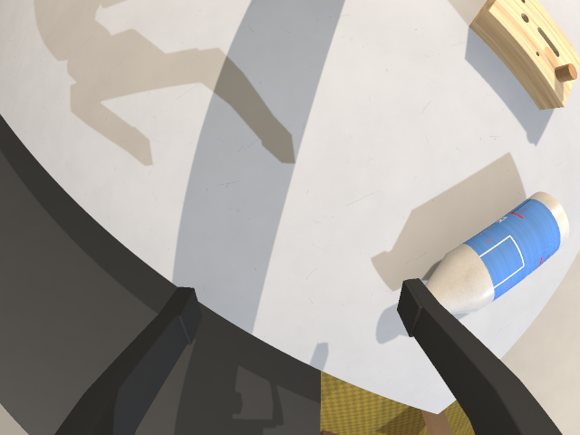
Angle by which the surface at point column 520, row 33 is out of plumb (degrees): 90 deg
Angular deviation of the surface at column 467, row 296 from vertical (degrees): 62 deg
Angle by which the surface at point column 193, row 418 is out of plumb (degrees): 0 deg
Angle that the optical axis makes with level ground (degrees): 76 deg
